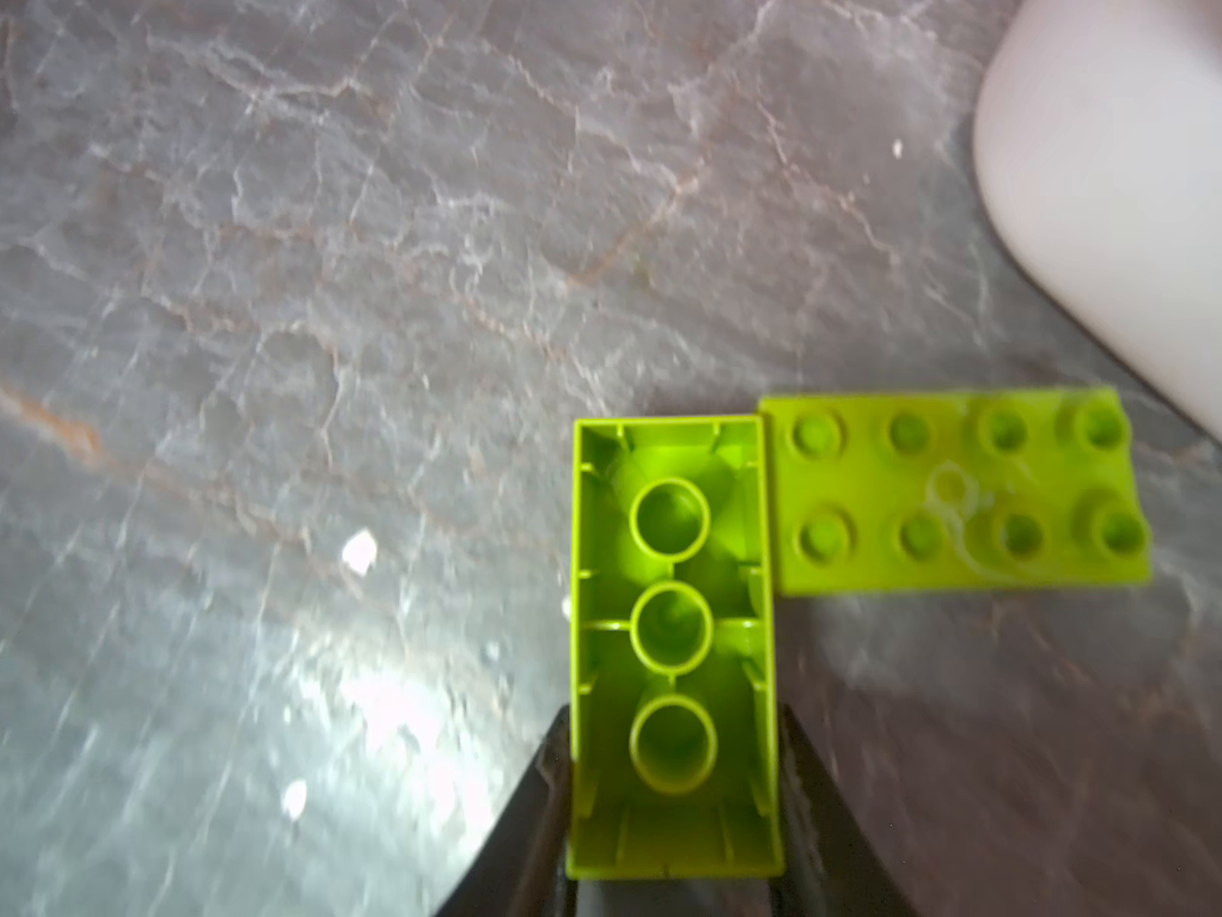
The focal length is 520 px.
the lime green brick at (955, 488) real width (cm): 3.1
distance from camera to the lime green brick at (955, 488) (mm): 88
